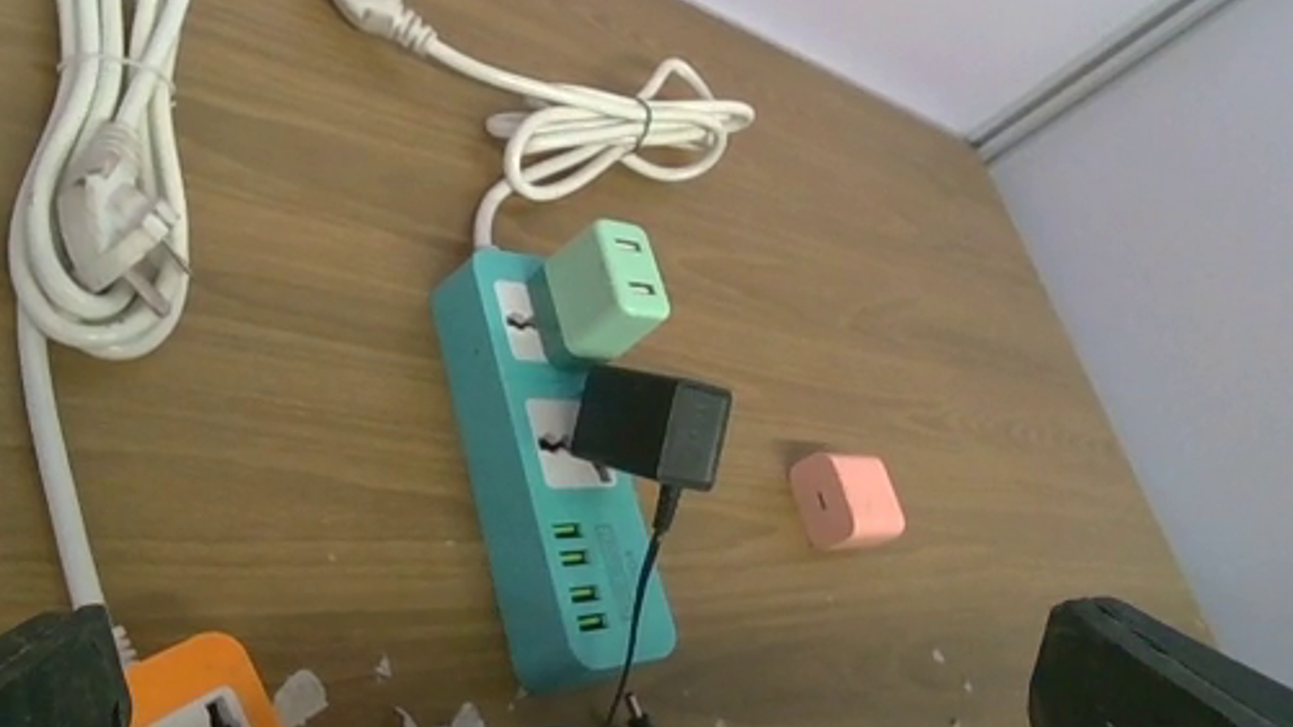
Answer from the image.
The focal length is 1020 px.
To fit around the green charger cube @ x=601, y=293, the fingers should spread 5 centimetres.
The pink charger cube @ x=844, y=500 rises 3 centimetres from the tabletop.
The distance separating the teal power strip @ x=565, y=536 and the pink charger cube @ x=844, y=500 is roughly 17 centimetres.
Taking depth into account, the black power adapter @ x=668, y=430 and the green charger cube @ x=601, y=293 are 6 centimetres apart.
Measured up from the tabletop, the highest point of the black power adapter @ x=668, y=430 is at 9 centimetres.
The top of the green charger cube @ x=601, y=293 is 8 centimetres above the tabletop.
